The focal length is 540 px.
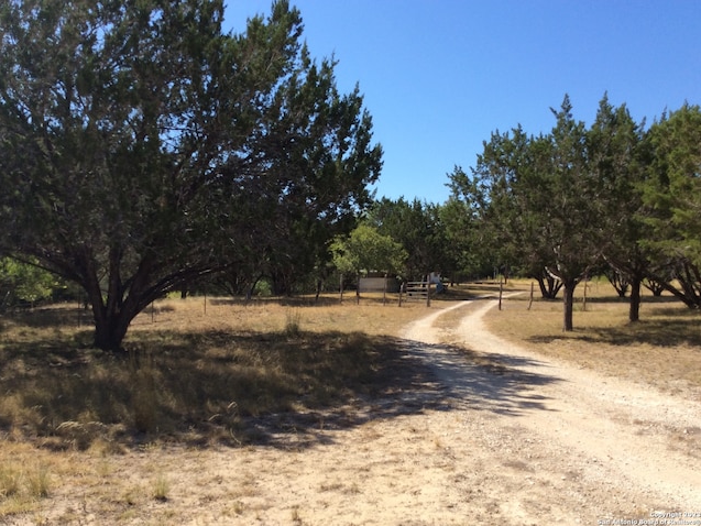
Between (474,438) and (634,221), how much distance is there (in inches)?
594

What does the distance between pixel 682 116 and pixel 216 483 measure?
680 inches

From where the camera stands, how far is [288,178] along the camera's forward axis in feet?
48.8

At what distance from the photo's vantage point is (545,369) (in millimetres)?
12903

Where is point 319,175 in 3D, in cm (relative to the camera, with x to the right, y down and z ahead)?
(-85, -242, 1498)

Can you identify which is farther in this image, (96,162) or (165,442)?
(96,162)

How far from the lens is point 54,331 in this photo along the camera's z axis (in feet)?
67.3

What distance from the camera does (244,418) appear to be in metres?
8.48

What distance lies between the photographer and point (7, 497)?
15.9 ft

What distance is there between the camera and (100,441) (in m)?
6.91

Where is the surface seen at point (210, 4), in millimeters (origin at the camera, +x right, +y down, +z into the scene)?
(-3662, -6761, 14199)

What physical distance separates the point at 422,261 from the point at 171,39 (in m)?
47.3

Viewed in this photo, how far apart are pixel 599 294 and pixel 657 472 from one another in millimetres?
55155

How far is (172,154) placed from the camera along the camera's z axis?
1335 cm

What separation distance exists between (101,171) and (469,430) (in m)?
9.01

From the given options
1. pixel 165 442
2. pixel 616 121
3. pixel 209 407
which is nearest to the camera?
pixel 165 442

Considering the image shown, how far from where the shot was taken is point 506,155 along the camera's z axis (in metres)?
20.1

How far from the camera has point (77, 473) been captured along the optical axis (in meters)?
5.71

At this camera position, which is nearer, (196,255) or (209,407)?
(209,407)

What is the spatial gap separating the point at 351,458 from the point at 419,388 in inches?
180

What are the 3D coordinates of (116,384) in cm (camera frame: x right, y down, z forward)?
(-431, 223, 996)

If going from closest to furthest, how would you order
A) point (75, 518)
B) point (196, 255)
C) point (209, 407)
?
point (75, 518) < point (209, 407) < point (196, 255)

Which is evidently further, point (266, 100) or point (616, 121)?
point (616, 121)
